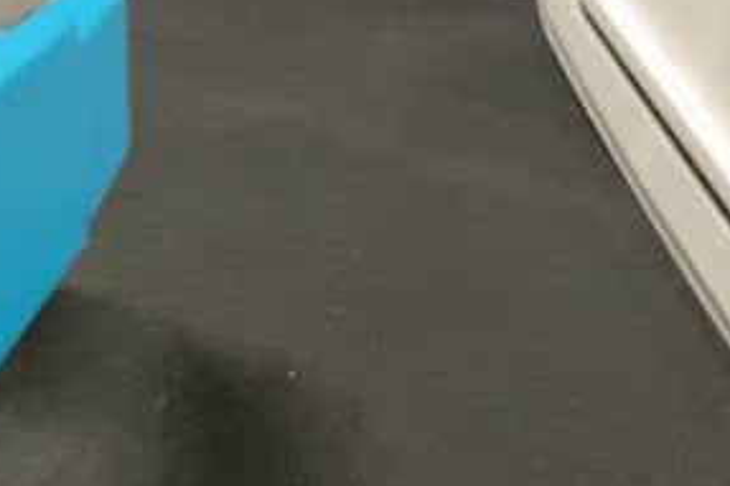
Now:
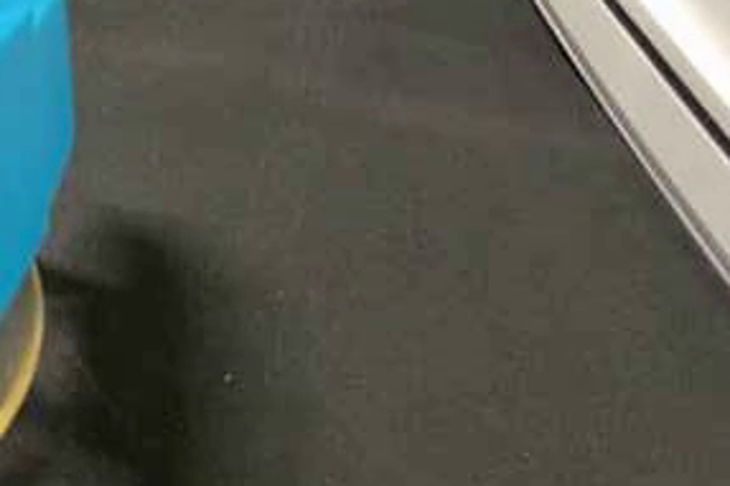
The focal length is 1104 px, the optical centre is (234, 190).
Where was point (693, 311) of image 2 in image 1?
[692, 355]
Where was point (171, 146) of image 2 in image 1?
[251, 181]
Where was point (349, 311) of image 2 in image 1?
[397, 329]
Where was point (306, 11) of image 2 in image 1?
[372, 76]
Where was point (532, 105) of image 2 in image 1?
[564, 172]
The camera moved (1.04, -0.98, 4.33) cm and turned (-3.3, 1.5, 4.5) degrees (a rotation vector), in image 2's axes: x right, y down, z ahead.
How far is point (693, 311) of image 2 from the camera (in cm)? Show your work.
Same point in image 1: (692, 355)
Lens distortion: small
Without the rotation = (692, 355) rotated by (3.3, -1.5, -4.5) degrees = (665, 255)
Disparity in y = 255 - 311 = -56 px
Pixels from centre = 255 - 190 = 65 px
Depth = (focal length * move down - pixels from centre * move ahead) / disparity = (1104 * (-0.98) - 65 * 4.33) / (-56) = (-1081.92 - 281.45) / (-56) = -1363.37 / (-56) = 24.3 cm
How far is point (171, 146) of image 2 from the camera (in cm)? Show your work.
Same point in image 1: (251, 181)
Lens distortion: small
Without the rotation = (251, 181) rotated by (3.3, -1.5, -4.5) degrees = (219, 117)
Disparity in x = 219 - 171 = 48 px
Pixels from centre = 219 - 234 = -15 px
Depth = (focal length * move right - pixels from centre * move ahead) / disparity = (1104 * 1.04 - (-15) * 4.33) / 48 = (1148.16 - (-64.95)) / 48 = 1213.11 / 48 = 25.3 cm
